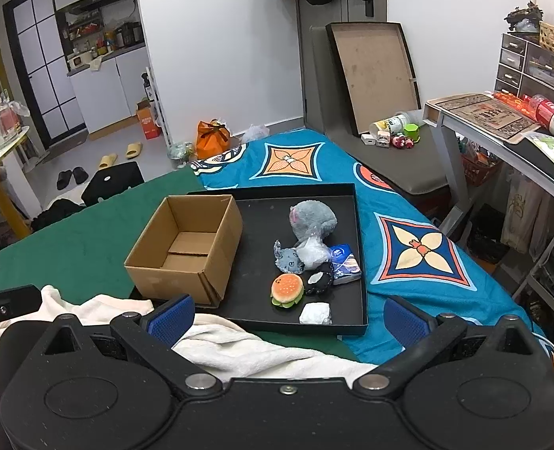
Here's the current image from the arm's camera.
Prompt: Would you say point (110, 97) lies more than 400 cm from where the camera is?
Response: No

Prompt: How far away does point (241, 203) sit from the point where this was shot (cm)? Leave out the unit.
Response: 70.0

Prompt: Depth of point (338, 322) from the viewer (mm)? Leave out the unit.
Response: 442

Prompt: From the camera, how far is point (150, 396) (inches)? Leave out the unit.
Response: 1.9

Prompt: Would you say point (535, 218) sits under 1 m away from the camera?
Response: Yes

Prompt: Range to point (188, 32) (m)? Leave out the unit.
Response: 1.329

